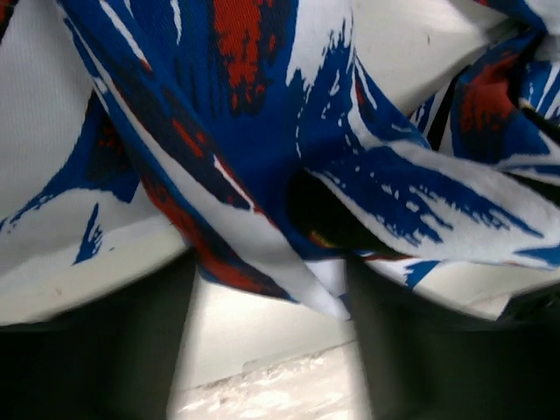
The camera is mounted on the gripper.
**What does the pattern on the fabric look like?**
It has jagged, brushstroke-like patches of blue, red, white and black.

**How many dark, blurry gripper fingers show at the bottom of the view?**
Two fingers

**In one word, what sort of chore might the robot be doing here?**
Folding

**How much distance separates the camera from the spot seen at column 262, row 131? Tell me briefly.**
That's 16.4 cm.

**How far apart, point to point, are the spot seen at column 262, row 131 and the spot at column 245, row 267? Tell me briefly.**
The distance is about 6.6 cm.

